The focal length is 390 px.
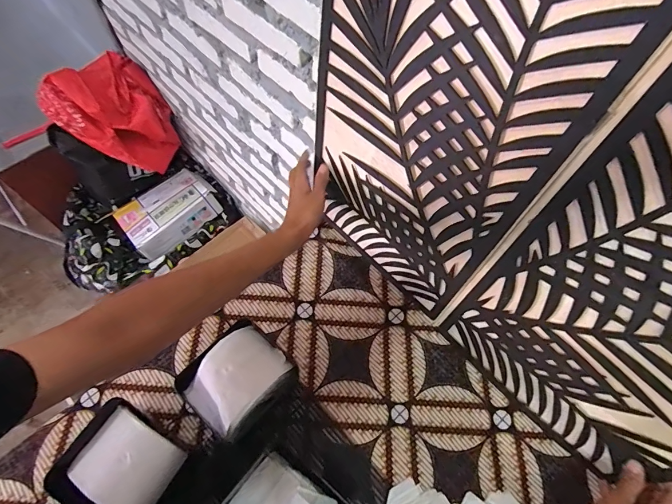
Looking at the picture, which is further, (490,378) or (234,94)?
(234,94)

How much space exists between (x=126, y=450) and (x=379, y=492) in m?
0.328

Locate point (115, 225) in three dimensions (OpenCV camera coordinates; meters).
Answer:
(-0.805, -0.095, 1.411)

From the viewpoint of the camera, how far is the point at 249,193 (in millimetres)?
1259

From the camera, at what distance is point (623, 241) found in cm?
33.1

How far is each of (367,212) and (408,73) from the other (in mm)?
239

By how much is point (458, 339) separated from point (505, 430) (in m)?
0.142

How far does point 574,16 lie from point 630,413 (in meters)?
0.414

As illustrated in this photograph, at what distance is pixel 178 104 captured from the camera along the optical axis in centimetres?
121.9

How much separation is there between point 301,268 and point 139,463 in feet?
1.162

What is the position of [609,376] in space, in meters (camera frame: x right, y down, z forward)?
(0.296, 0.135, 0.420)

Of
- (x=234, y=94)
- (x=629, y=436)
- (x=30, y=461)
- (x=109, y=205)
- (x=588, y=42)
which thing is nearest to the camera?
(x=588, y=42)

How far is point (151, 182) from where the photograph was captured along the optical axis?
1487 mm

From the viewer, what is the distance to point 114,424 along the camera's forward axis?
485 mm

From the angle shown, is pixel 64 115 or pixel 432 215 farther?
pixel 64 115

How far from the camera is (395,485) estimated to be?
0.521 m

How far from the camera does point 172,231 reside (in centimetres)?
134.4

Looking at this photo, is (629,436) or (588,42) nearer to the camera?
(588,42)

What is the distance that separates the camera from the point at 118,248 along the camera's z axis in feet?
4.513

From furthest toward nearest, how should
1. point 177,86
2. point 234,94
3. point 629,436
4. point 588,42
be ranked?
point 177,86 → point 234,94 → point 629,436 → point 588,42

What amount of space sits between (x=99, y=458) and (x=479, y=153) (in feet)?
1.824

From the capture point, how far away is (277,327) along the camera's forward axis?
2.043 ft

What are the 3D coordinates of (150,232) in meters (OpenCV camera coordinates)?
(-0.634, -0.068, 1.324)
